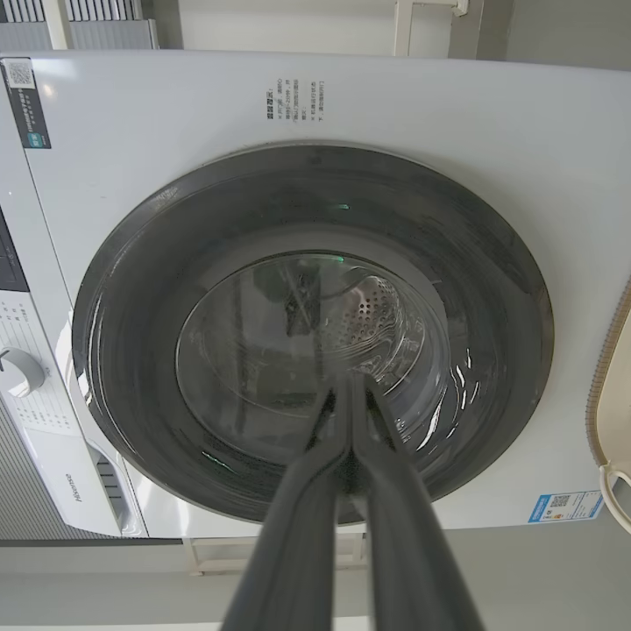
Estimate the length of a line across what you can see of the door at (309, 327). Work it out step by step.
True size ≈ 43.3 cm
Endpoints: (75, 359), (547, 295)
Size in the image = √((547 − 75)² + (359 − 295)²) = 476 px
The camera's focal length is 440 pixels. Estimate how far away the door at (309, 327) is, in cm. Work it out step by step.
Depth = focal length × true size / size in the image = 440 × 43.3 / 476 = 40.0 cm
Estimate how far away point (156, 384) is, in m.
0.441
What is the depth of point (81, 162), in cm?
34.9
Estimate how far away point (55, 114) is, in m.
0.330
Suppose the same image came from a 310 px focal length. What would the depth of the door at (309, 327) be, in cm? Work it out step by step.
Depth = focal length × true size / size in the image = 310 × 43.3 / 476 = 28.2 cm
